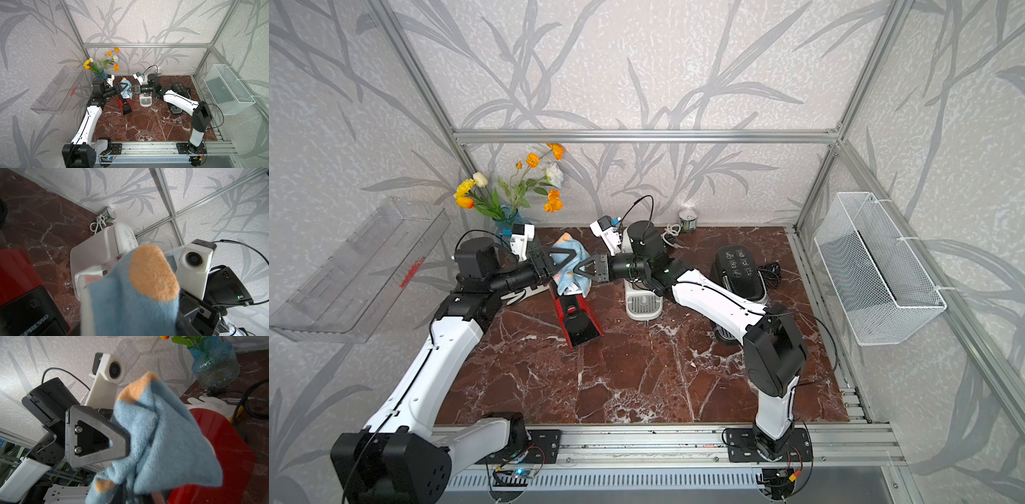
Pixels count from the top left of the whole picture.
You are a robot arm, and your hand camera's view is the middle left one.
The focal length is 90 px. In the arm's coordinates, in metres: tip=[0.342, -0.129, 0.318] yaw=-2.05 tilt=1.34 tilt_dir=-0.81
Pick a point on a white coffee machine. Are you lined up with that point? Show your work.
White coffee machine: at (94, 249)
Where the gripper would land, going straight down: (31, 323)
Offset right in the image ≈ 0.022 m
Offset up in the image ≈ 0.169 m
Image right, in the arm's axes = (cos(yaw), sin(yaw)) = (cos(-2.05), sin(-2.05)) = (-0.461, -0.887)
Image up, in the arm's axes = (-sin(yaw), cos(yaw)) = (0.887, -0.461)
Move = offset right * image right + offset up * image up = 0.022 * (-0.461, -0.887) + 0.169 * (0.887, -0.461) = (0.140, -0.097) m
Target = tip + move = (0.342, -0.129) + (0.140, -0.097) = (0.482, -0.226) m
Distance to move = sqrt(0.140^2 + (-0.097)^2) = 0.170 m
Lined up (within 0.02 m)? 0.170 >= 0.02, so no
